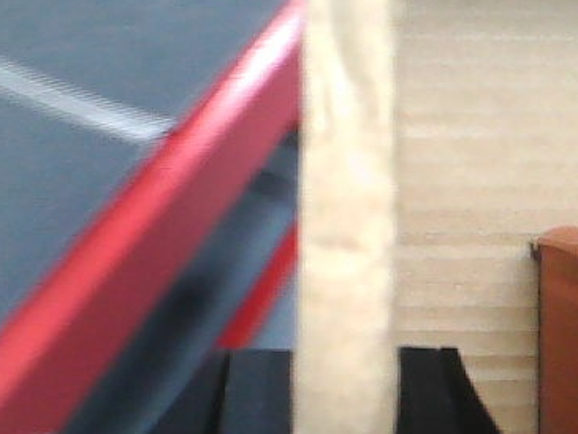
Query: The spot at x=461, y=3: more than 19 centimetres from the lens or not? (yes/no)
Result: Yes.
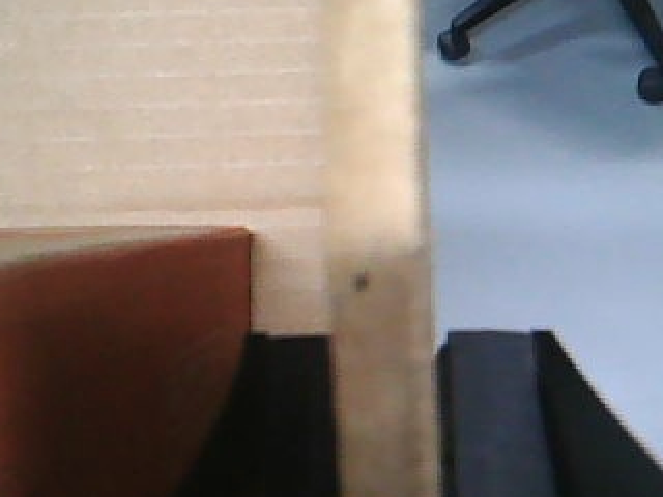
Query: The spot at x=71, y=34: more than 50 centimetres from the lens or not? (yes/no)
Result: No.
